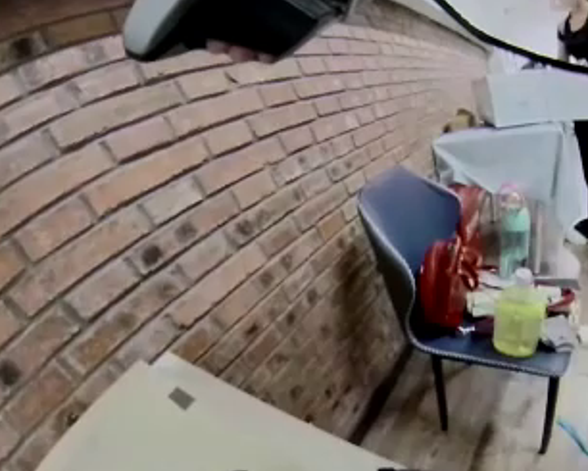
nearer the camera? the point at <525, 191> or the point at <321, 210> The point at <321, 210>.
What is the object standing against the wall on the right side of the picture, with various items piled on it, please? A dark blue chair
Is the blue chair at pixel <404, 214> in excess of 68 inches from the lens? Yes or no? No.
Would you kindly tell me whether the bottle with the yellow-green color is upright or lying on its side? The yellow-green bottle is upright.
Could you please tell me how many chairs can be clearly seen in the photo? There is one chair clearly in view.
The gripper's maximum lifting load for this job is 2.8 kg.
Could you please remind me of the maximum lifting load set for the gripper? The maximum lifting load is set at 2.8 kg.
